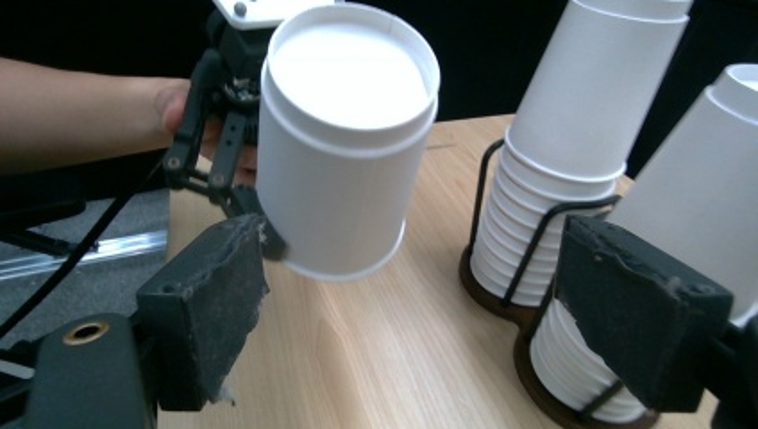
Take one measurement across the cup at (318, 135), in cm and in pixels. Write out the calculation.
Physical span ≈ 6.3 cm
Opposite edges: (260, 120), (419, 163)
Span in the image = √((419 - 260)² + (163 - 120)²) = 165 px
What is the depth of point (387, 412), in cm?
27.5
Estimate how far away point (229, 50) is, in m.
0.193
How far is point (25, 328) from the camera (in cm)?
100.6
